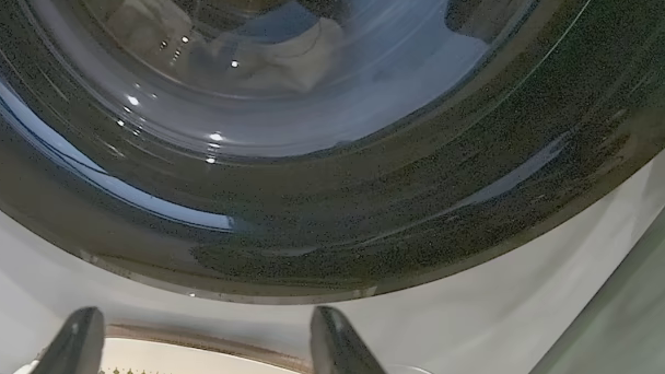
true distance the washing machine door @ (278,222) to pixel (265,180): 29 mm.
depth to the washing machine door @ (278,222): 348 mm.
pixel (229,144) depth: 357 mm.
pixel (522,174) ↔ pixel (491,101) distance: 44 mm.
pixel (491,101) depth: 324 mm.
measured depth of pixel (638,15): 288 mm.
